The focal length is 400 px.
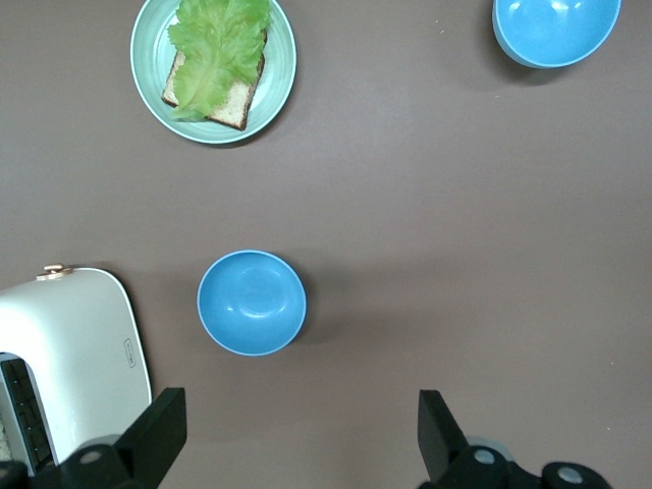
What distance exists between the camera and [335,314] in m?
0.54

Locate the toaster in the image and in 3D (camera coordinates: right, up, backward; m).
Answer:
[71, 357], at (-0.266, -0.112, -0.405)

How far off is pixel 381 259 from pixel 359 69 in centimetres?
24.2

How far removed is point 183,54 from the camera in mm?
467

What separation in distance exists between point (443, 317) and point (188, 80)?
0.44 metres

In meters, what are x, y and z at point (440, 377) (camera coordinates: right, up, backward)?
(0.156, -0.179, -0.550)

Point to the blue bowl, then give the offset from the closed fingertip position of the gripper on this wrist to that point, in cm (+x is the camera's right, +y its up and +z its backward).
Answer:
(252, 303), offset (-9.2, -1.0, -36.0)

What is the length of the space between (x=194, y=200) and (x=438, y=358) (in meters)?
0.40

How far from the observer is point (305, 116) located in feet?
1.64

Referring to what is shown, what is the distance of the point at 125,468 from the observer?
0.10m

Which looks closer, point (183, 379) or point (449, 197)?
point (449, 197)

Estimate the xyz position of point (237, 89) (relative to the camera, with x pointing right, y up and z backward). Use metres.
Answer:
(-0.112, 0.197, -0.483)

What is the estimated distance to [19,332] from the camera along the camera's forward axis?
374 mm

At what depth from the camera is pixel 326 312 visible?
0.54 meters

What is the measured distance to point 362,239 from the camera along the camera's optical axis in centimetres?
52.3

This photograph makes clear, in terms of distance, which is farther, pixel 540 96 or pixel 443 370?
pixel 443 370

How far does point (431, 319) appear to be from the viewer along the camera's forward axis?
1.762ft

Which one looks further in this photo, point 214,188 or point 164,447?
point 214,188

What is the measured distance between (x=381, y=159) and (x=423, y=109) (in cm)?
8.0
